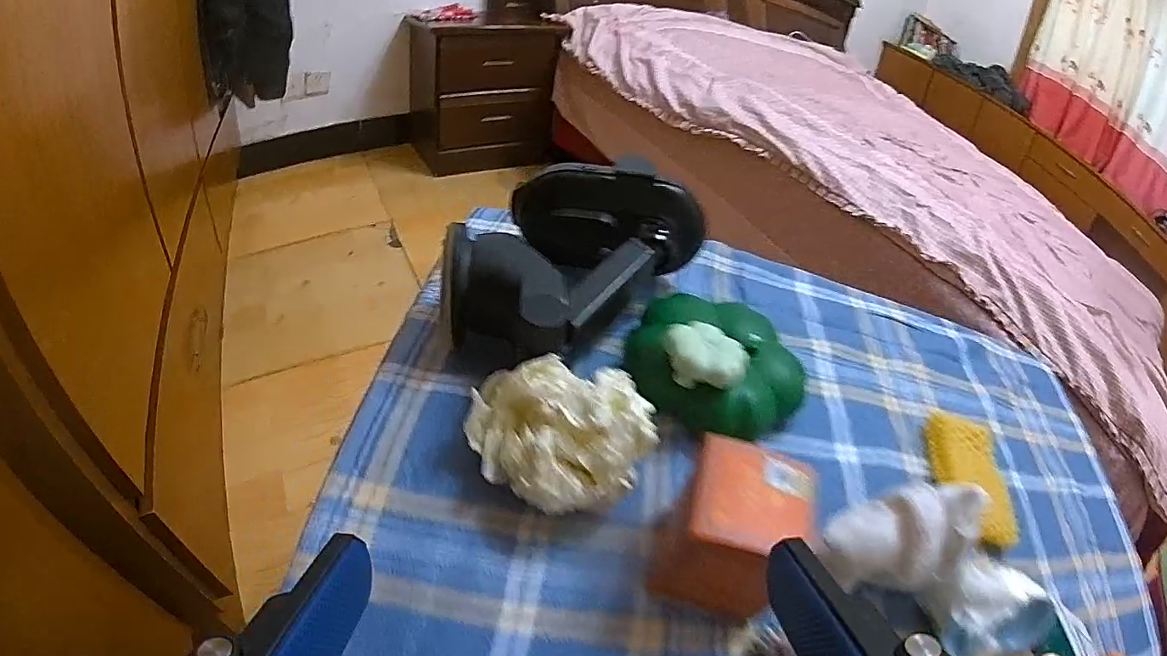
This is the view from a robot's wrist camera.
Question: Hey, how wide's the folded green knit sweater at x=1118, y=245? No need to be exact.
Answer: I can't answer that: there isn't a folded green knit sweater in the photo.

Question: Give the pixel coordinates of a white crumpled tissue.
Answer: x=910, y=535

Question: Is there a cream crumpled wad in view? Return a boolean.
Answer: true

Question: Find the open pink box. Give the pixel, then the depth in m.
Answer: I can't answer that: there isn't an open pink box in the photo.

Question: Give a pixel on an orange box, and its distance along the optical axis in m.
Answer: x=736, y=535, 0.15 m

